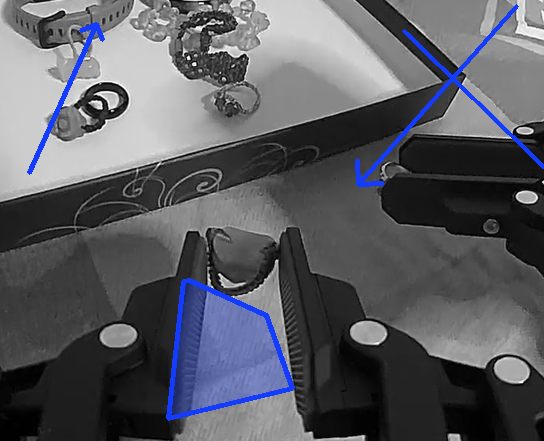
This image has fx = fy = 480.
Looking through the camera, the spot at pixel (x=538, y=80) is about 31.1 cm away.
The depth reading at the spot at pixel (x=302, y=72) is 25.6 cm.
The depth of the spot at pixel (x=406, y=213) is 15.8 cm.
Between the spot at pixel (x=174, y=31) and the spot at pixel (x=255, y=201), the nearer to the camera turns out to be the spot at pixel (x=255, y=201).
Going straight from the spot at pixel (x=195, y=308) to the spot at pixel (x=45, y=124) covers 14.4 cm.
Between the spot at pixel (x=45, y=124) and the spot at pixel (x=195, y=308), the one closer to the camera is the spot at pixel (x=195, y=308).
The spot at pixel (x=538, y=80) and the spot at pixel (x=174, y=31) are 26.9 cm apart.
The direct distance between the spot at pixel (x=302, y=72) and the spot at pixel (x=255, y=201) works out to 9.5 cm.
